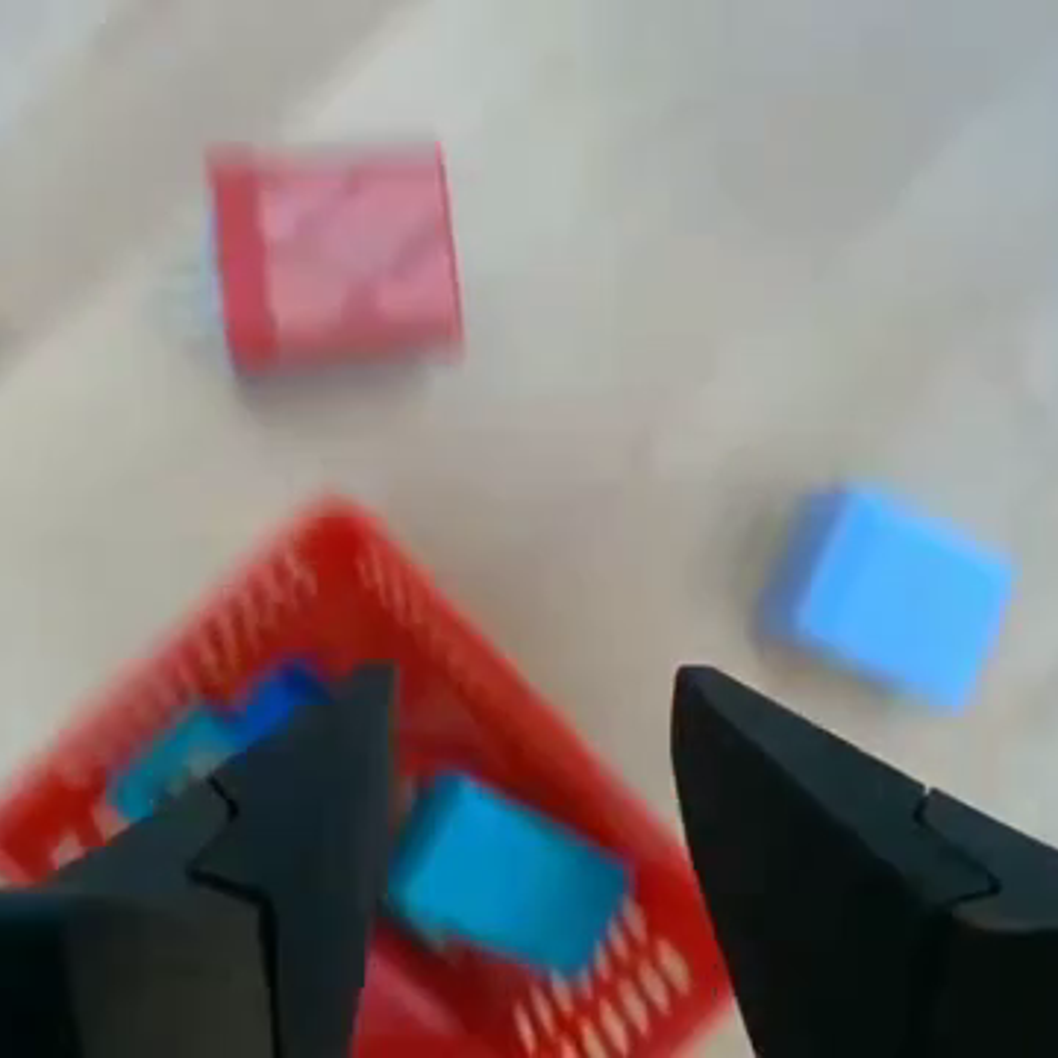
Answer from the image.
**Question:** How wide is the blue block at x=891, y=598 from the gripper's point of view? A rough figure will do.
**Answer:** 0.06 meters

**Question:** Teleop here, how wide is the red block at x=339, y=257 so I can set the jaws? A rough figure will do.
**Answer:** 0.05 meters

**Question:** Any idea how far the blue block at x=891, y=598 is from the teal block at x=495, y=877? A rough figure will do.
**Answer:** 0.13 meters

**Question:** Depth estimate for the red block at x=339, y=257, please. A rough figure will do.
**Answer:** 0.22 meters

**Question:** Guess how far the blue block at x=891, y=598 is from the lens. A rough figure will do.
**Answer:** 0.26 meters

